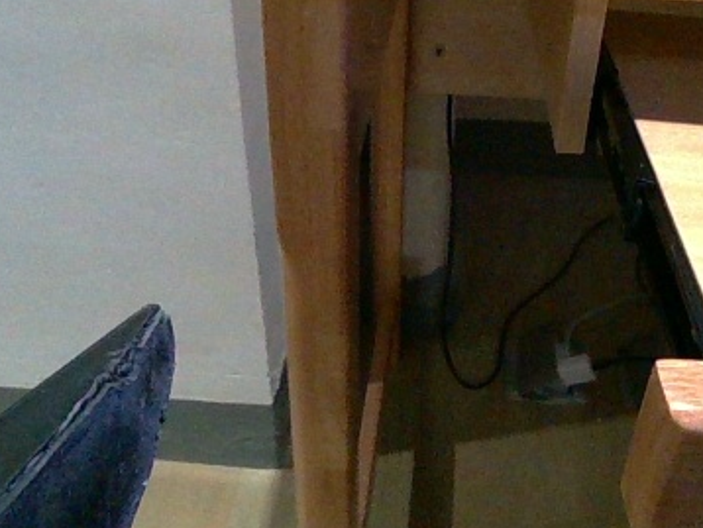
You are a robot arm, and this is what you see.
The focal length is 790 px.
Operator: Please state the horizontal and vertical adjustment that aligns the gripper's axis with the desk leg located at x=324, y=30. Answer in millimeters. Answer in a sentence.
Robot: Move the gripper 46 mm to the left and 43 mm down.
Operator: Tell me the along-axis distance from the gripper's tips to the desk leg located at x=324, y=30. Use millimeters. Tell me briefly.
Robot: 243 mm or so.
